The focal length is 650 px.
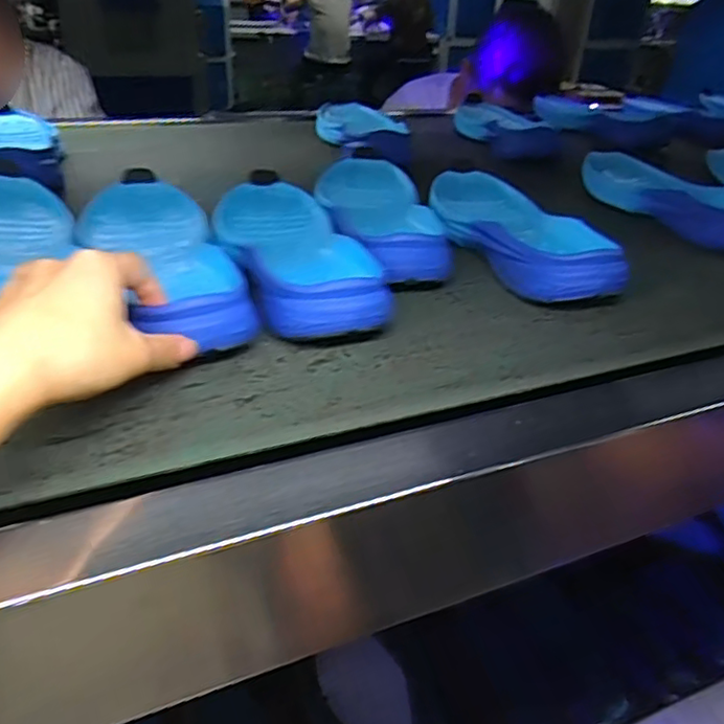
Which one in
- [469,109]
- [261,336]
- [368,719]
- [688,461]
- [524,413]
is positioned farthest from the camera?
[469,109]

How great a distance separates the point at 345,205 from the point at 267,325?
186 mm

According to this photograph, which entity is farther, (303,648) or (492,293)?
(303,648)

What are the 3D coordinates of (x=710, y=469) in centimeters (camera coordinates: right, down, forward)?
(43.9, 13.5, 81.6)

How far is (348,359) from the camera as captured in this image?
396 millimetres

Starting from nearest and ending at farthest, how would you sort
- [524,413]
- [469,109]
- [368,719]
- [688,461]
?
[524,413] → [368,719] → [688,461] → [469,109]

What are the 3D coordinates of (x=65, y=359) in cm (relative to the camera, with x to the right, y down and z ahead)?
(-12.2, -0.1, 26.6)

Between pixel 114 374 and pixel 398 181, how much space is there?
0.408 metres

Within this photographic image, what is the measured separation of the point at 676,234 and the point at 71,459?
1.930 feet

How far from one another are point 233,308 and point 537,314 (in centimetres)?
21.6

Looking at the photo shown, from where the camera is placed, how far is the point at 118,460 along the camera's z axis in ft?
1.002

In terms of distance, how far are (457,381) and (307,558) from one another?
0.267 metres

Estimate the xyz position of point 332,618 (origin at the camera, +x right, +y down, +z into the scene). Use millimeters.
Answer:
(-26, 221, 558)

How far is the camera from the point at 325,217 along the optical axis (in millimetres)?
536

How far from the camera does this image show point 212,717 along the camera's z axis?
2.026 ft

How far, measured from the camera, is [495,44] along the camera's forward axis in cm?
117.6

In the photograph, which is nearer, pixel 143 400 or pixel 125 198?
pixel 143 400

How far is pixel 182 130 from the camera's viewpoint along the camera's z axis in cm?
82.0

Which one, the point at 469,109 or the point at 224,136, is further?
the point at 469,109

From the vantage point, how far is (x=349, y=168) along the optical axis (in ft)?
2.086

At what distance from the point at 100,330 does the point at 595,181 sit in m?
0.585

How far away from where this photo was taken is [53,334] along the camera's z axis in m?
0.264

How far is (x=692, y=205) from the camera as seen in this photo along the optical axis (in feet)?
2.042
